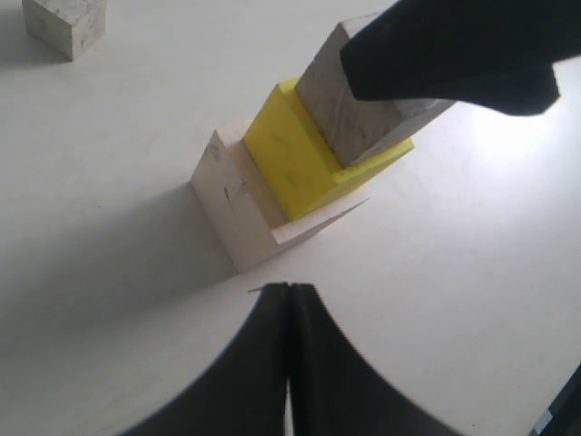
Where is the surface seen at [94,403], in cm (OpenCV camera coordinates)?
(-11.2, 11.9, 26.2)

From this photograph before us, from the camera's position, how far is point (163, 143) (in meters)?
0.341

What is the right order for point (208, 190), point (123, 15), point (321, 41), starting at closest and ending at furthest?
point (208, 190) < point (123, 15) < point (321, 41)

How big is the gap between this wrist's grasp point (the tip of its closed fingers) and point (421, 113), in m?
0.108

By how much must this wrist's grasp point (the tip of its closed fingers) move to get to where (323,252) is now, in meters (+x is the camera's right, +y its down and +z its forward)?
(0.026, 0.013, 0.239)

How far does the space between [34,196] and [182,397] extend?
270mm

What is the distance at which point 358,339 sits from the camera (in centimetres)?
34.2

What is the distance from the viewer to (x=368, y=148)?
0.201m

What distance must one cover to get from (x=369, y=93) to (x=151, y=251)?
0.202 m

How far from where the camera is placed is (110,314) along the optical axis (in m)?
0.282

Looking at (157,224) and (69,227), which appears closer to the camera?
(69,227)

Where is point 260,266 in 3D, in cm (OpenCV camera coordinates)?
(-2.2, 5.2, 33.3)

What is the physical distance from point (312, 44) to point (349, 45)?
0.944 ft

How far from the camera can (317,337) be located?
0.287 ft

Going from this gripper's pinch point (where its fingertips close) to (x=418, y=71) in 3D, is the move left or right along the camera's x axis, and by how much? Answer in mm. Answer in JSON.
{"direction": "right", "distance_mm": 39}

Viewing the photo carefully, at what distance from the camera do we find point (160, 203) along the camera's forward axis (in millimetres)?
322

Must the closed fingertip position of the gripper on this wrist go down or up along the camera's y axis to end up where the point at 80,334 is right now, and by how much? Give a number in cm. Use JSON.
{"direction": "down", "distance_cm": 5.1}

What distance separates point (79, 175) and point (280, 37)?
0.750ft

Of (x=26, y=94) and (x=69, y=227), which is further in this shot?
(x=26, y=94)

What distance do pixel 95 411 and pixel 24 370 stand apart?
0.046 metres

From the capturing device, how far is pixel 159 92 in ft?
1.168

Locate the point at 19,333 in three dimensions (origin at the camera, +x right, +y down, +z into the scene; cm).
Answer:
(-15.5, 7.9, 26.0)

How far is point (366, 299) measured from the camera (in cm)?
35.8

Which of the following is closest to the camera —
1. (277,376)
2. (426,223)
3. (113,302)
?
(277,376)

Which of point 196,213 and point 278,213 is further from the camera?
point 196,213

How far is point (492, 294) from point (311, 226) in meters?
0.232

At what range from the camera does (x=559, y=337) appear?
42.4 cm
